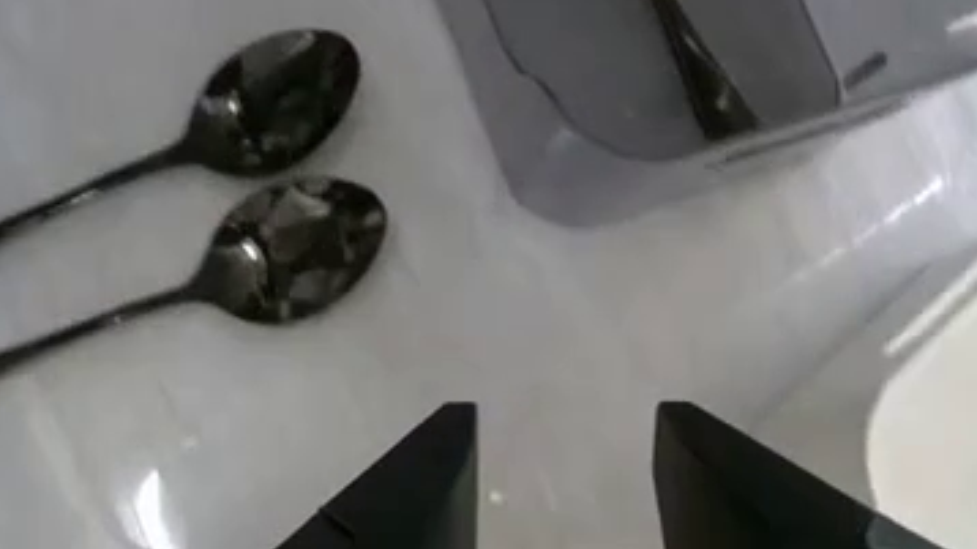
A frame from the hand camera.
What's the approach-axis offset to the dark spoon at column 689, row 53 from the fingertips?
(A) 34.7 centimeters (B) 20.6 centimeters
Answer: B
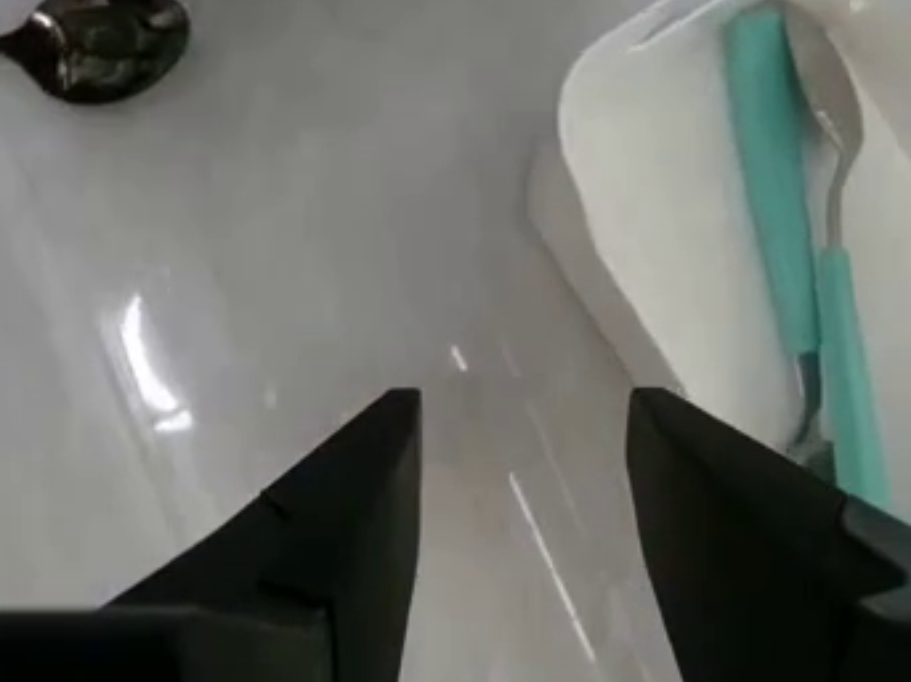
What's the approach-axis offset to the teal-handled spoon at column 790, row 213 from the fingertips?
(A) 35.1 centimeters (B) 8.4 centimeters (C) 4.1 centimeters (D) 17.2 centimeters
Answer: D
